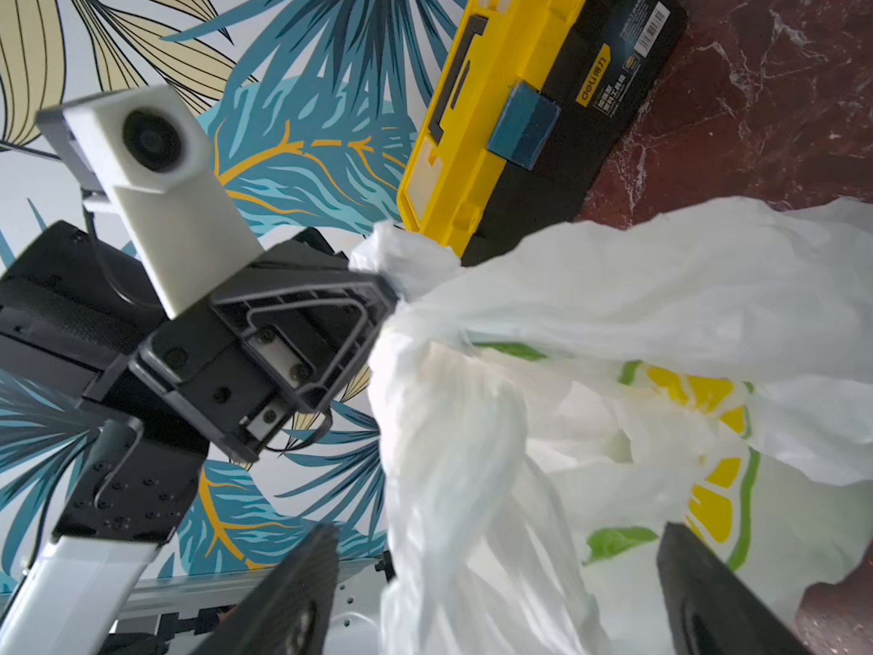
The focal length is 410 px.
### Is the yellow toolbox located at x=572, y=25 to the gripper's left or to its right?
right

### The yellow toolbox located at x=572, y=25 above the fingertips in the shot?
yes

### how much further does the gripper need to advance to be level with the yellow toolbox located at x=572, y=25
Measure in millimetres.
380 millimetres

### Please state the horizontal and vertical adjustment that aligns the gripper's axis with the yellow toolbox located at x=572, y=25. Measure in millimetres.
right: 66 millimetres, up: 141 millimetres

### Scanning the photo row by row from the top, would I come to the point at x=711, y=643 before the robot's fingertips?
no

